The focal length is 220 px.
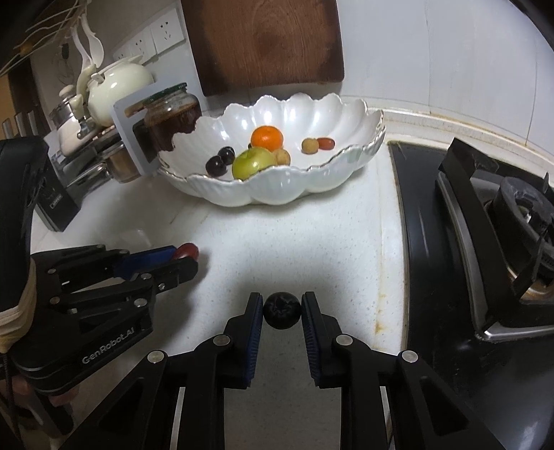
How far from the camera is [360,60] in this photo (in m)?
0.27

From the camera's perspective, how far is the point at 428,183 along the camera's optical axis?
0.707 ft

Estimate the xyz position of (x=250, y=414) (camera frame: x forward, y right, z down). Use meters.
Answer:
(0.099, -0.017, 0.117)

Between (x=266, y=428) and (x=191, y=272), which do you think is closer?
(x=266, y=428)

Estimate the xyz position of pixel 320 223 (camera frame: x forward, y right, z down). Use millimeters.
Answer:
(206, 41, -2)

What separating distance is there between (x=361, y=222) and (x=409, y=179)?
3.98 inches

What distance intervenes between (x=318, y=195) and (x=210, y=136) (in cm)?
21.2

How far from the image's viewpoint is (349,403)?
4.4cm

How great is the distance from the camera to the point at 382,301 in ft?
0.46

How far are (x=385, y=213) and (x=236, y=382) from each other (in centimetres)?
19.7

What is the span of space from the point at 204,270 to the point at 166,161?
0.15m

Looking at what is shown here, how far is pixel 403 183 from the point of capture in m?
0.22

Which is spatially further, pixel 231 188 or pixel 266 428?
pixel 231 188

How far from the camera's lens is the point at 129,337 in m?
0.07

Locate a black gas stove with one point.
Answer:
[493, 222]

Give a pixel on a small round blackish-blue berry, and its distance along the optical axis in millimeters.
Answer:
[282,310], 115 millimeters

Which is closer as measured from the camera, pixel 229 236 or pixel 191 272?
pixel 191 272

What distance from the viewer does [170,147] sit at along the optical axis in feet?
1.08

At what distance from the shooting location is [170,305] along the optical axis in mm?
168
